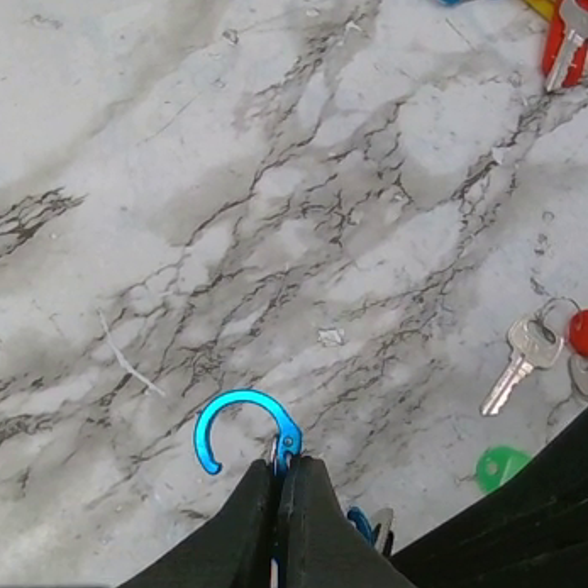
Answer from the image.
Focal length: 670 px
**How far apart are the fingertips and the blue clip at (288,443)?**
0.8 centimetres

